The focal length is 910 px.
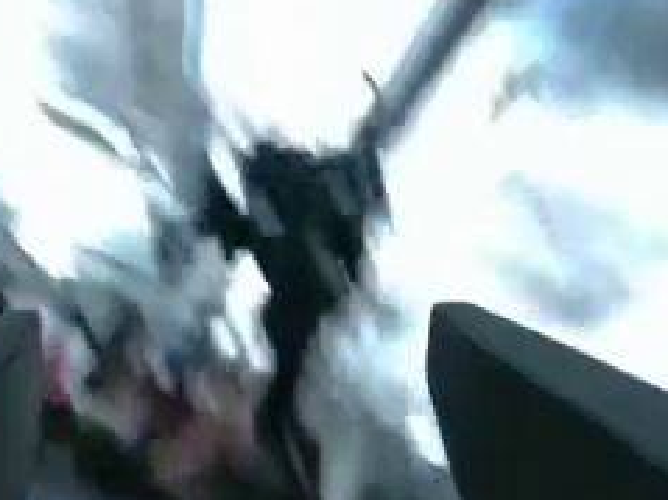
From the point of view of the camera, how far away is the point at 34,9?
9.845 ft

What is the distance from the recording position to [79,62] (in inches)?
126.07

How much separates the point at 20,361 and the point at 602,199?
3011 millimetres

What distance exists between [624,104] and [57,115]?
2.091m

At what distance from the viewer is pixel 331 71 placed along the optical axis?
2.911 meters

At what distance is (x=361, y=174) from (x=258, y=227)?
0.088 meters

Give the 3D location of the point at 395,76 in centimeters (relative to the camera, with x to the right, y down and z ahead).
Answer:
(17.0, -51.8, 276.9)

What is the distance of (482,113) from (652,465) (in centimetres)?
278.6

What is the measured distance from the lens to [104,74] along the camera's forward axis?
3230 millimetres

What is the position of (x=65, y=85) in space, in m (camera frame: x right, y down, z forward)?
(-1.027, -0.632, 3.335)

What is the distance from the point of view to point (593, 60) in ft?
8.326

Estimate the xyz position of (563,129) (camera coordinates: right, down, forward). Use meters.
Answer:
(0.638, -0.352, 2.785)

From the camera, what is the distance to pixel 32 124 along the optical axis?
3.608m

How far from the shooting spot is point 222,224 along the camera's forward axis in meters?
0.655

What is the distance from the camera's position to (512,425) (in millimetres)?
92

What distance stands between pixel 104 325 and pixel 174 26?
1.391m

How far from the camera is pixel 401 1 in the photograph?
2.573 metres
